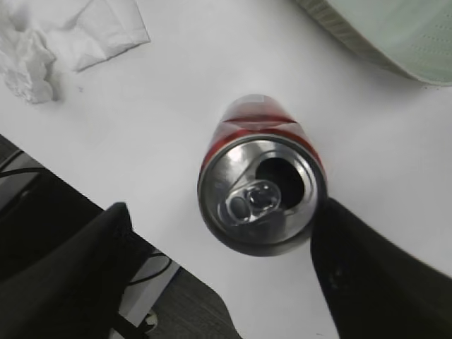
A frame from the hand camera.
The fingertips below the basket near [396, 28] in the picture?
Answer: Yes.
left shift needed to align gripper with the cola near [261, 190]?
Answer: No.
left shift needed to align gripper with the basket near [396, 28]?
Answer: No.
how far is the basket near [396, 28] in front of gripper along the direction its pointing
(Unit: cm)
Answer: The basket near [396, 28] is 16 centimeters ahead.
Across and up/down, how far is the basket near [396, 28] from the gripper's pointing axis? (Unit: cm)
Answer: Move the gripper 12 centimeters right and 5 centimeters up.
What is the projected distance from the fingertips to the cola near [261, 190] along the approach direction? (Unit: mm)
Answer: Around 16 millimeters forward.
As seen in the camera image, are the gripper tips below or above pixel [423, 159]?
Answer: The gripper tips appear below pixel [423, 159] in the camera image.
